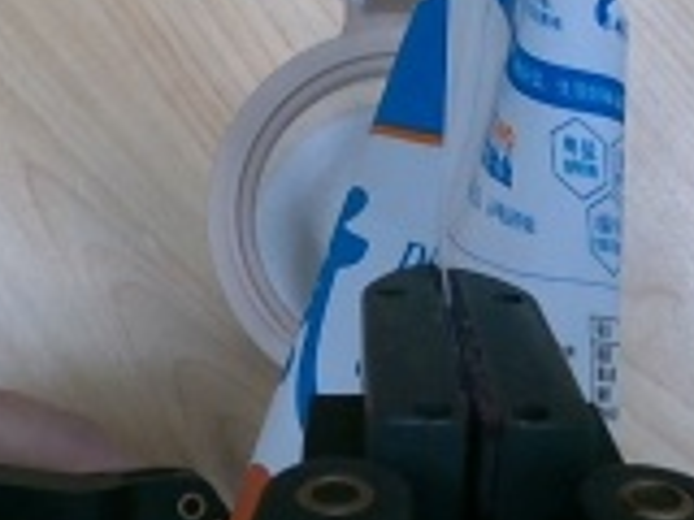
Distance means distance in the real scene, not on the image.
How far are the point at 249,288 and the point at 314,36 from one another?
4.99 inches

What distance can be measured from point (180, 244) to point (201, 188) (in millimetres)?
18

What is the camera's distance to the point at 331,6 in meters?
0.295

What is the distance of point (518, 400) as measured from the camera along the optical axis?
0.270 feet

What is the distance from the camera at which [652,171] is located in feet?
0.942

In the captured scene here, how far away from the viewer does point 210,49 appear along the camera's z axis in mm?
293

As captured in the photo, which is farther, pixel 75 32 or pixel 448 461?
pixel 75 32

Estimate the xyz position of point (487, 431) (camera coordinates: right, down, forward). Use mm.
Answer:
(12, 15, 81)

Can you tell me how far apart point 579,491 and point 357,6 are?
0.478ft

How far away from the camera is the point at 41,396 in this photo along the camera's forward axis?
0.917 feet

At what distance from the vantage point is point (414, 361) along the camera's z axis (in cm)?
9.1

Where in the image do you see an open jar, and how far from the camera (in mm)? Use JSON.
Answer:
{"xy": [284, 197], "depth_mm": 196}

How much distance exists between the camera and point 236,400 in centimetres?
27.9

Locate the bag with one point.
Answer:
[531, 123]

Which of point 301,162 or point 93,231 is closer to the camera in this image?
point 301,162

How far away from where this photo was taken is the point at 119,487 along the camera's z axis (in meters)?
0.163

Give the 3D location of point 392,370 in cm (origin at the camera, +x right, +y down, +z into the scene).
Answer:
(0.4, 1.1, 8.9)
